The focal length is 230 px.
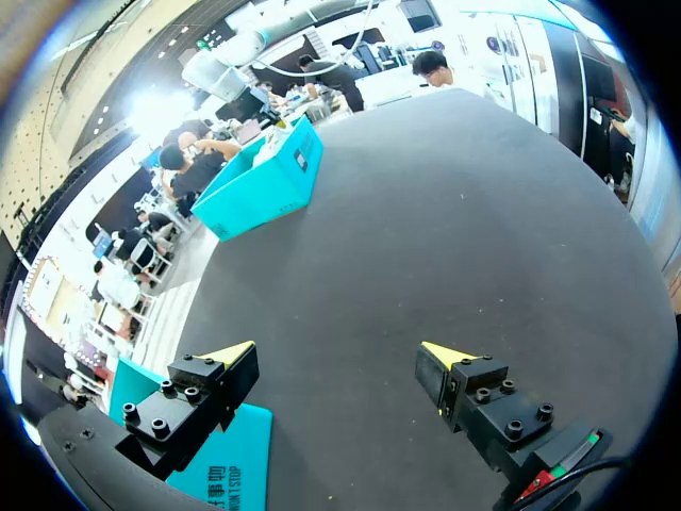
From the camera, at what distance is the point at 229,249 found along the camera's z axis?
0.544 m

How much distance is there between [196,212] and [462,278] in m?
0.605

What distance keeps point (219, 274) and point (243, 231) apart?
0.437 ft

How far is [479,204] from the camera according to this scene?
0.949 ft

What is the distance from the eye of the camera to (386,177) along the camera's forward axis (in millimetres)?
435

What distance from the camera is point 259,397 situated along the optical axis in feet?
0.828

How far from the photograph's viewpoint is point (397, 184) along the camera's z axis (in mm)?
403

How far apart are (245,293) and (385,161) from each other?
417 mm

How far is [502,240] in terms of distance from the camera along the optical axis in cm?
24.0

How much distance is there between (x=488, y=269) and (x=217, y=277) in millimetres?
541

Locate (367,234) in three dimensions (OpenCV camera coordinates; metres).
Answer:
(0.046, -0.042, 0.355)

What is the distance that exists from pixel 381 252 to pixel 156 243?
477.4cm

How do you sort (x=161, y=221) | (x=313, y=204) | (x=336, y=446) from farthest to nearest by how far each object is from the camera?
(x=161, y=221) → (x=313, y=204) → (x=336, y=446)

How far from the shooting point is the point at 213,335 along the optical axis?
1.213 feet

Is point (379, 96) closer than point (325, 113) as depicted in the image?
Yes

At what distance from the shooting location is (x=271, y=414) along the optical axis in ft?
0.746

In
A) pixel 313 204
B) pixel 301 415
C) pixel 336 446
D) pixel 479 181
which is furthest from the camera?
pixel 313 204

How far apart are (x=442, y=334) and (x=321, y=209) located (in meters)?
0.340

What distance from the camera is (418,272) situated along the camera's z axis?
27.3cm

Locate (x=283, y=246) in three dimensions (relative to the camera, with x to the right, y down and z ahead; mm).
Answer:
(-109, -29, 437)

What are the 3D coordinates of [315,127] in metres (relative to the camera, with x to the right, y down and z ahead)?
(-0.248, -1.436, 2.109)

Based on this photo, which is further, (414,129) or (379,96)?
(379,96)

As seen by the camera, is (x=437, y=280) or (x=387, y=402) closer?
(x=387, y=402)
